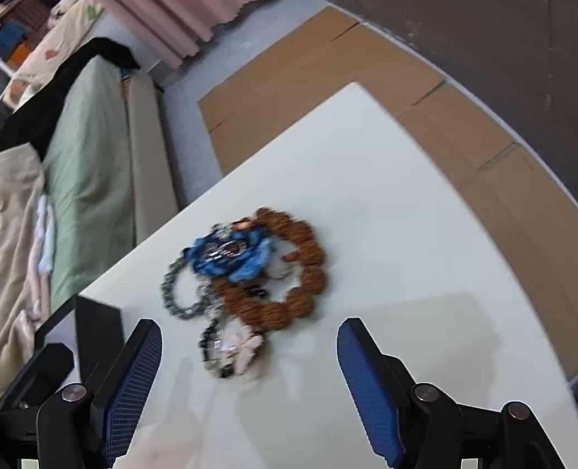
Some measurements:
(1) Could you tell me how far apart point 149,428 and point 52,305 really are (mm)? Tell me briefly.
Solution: approx 304 mm
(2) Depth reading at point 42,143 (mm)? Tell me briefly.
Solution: I'd estimate 797 mm.
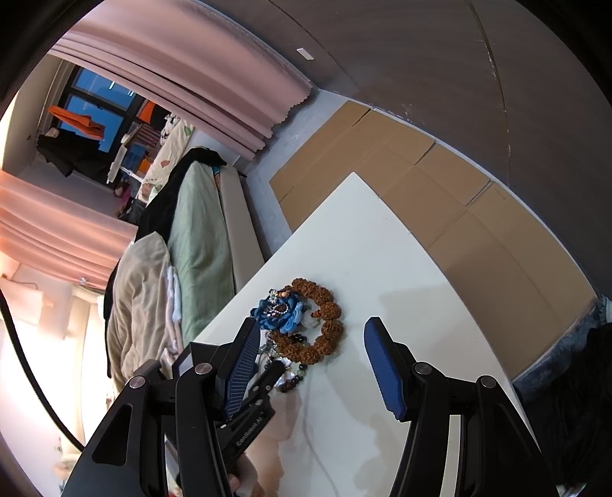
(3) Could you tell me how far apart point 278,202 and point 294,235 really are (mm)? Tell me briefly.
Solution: approx 934 mm
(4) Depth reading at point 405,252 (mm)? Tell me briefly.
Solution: I'd estimate 191 mm.
